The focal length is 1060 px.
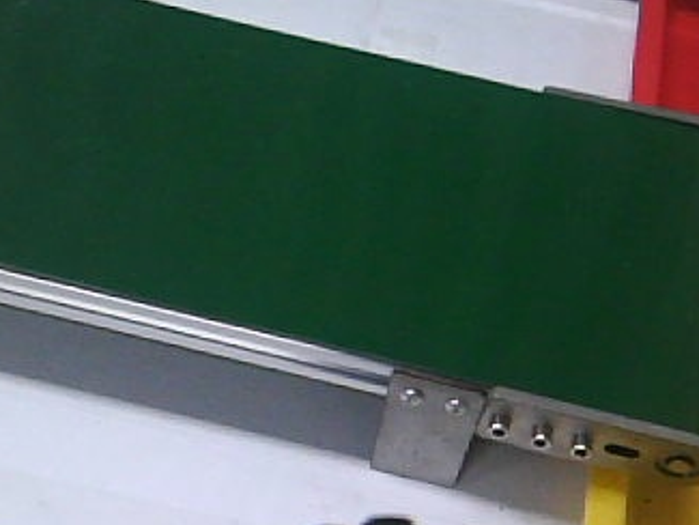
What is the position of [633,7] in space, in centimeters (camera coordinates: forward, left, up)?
(59.6, -15.7, 14.0)

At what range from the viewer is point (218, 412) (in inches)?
16.39

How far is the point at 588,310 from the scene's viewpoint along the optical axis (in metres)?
0.375

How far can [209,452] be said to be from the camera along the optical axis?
0.404 meters

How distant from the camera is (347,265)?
378 mm

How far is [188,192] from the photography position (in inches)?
15.41

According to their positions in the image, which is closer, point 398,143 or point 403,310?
point 403,310

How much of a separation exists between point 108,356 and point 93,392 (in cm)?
1.8

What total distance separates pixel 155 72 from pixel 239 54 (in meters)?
0.035

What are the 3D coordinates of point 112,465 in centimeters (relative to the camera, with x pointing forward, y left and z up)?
(39.7, 8.9, -7.7)

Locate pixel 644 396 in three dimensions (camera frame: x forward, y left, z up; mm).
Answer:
(355, -99, -45)

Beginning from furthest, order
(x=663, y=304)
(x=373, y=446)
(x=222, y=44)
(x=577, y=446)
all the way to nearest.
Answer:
(x=222, y=44)
(x=373, y=446)
(x=663, y=304)
(x=577, y=446)

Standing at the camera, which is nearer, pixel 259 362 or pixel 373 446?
pixel 259 362

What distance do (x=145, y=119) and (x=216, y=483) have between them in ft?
0.465

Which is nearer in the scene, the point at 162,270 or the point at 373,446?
the point at 162,270

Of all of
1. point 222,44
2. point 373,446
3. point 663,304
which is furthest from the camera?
point 222,44

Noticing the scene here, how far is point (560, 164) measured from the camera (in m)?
0.419

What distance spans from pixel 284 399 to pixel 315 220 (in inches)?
3.12

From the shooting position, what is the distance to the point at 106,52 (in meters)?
0.432

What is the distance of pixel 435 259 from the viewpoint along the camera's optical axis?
384 mm

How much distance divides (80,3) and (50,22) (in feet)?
0.055

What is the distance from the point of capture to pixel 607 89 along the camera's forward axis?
552mm

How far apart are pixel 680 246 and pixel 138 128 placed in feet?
0.687
